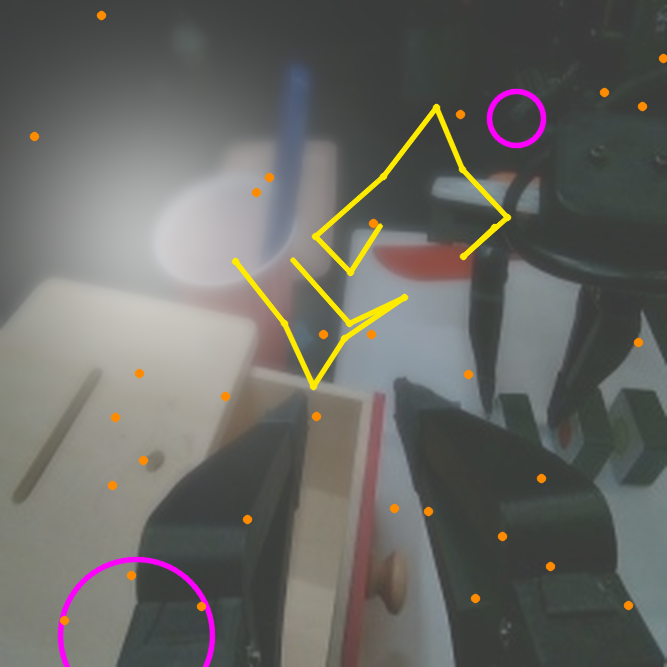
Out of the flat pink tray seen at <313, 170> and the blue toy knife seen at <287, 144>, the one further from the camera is the flat pink tray.
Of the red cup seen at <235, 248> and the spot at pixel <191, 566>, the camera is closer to the spot at pixel <191, 566>.
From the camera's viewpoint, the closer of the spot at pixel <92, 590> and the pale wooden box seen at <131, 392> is the spot at pixel <92, 590>.
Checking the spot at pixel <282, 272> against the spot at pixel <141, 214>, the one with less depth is the spot at pixel <282, 272>.
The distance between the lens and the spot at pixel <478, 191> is twenty-two centimetres.
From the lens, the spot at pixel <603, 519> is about seven centimetres away.
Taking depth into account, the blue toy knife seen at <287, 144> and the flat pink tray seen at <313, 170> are twenty-four centimetres apart.
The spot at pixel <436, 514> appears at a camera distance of eleven centimetres.
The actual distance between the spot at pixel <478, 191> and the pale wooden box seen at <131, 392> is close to twenty centimetres.
